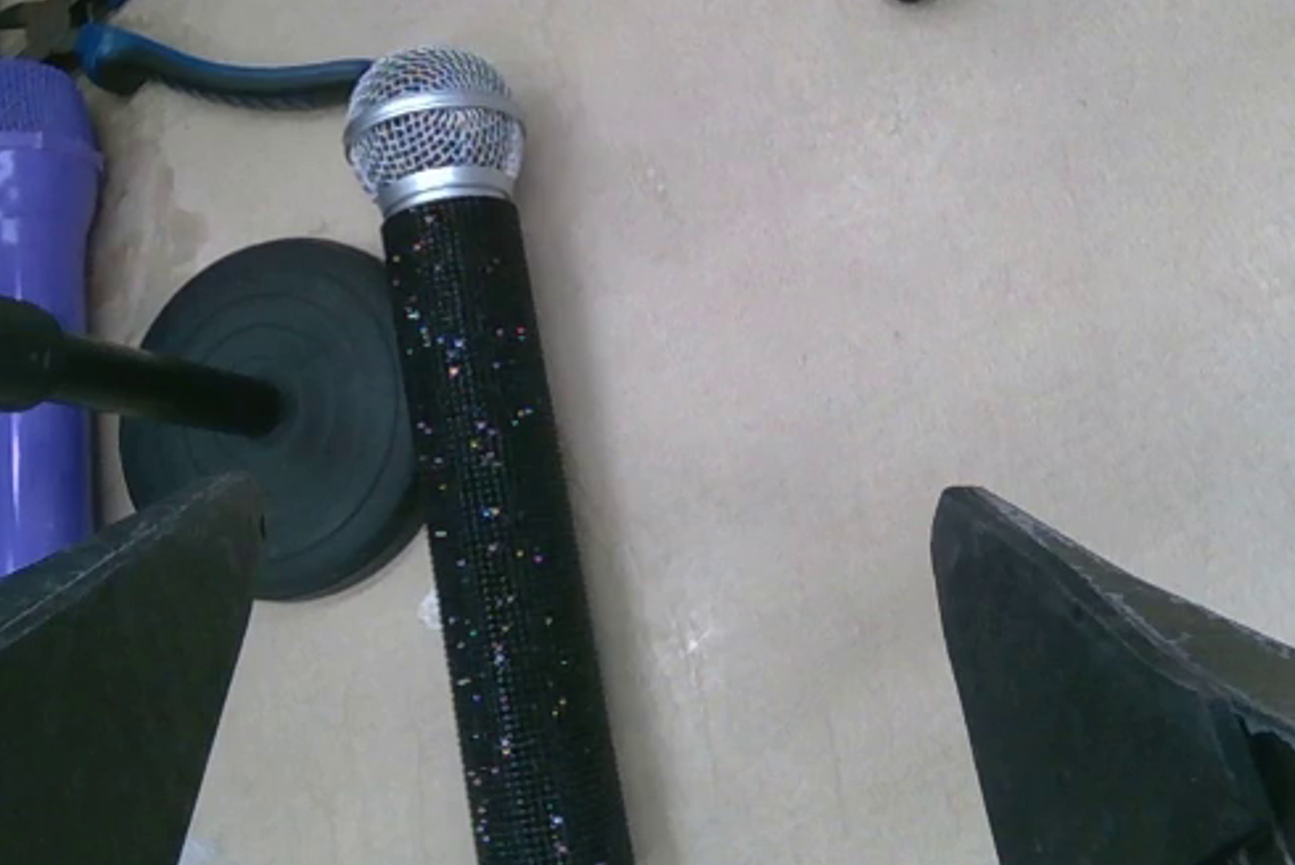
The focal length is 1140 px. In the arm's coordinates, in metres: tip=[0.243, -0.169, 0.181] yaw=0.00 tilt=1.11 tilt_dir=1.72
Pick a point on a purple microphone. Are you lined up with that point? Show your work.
Purple microphone: at (17, 152)
Where the gripper would land if it went straight down: (796, 558)
Offset right in the image ≈ -0.228 m
Offset up in the image ≈ 0.119 m
Image right, in the arm's axes = (cos(yaw), sin(yaw)) = (cos(0.00), sin(0.00)) = (1.000, 0.000)
Image up, in the arm's axes = (-sin(yaw), cos(yaw)) = (0.000, 1.000)
Move = offset right × image right + offset up × image up = -0.228 × (1.000, 0.000) + 0.119 × (0.000, 1.000) = (-0.228, 0.119) m
Goal = tip + move = (0.243, -0.169) + (-0.228, 0.119) = (0.015, -0.050) m
Length of the move = √((-0.228)² + 0.119²) = 0.257 m
Lined up (within 0.02 m)? 0.257 ≥ 0.02, so no
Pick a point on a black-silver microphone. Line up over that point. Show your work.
Black-silver microphone: at (429, 138)
Where the gripper would land if it went straight down: (796, 558)
Offset right in the image ≈ -0.089 m
Offset up in the image ≈ 0.108 m
Image right, in the arm's axes = (cos(yaw), sin(yaw)) = (cos(0.00), sin(0.00)) = (1.000, 0.000)
Image up, in the arm's axes = (-sin(yaw), cos(yaw)) = (0.000, 1.000)
Move = offset right × image right + offset up × image up = -0.089 × (1.000, 0.000) + 0.108 × (0.000, 1.000) = (-0.089, 0.108) m
Goal = tip + move = (0.243, -0.169) + (-0.089, 0.108) = (0.154, -0.061) m
Length of the move = √((-0.089)² + 0.108²) = 0.140 m
Lined up before the move (within 0.02 m)? 0.140 ≥ 0.02, so no
